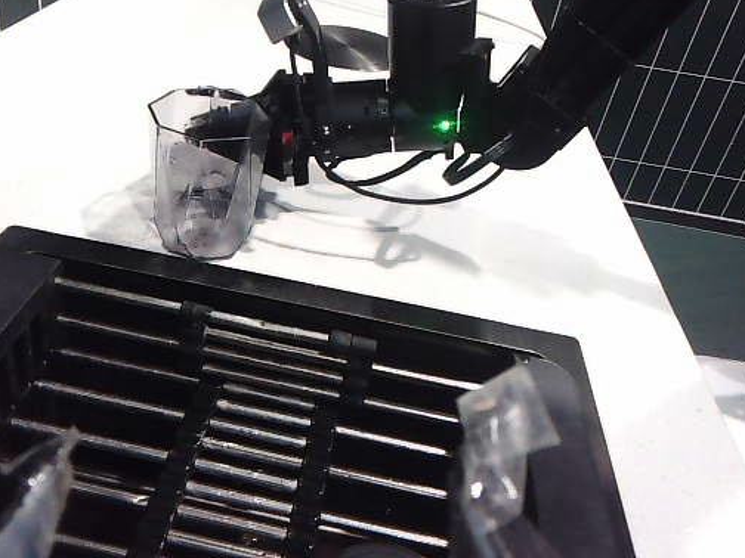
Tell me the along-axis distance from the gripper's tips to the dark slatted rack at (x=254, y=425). Approximately 247 millimeters.
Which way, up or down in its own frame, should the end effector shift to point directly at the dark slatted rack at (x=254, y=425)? Down.
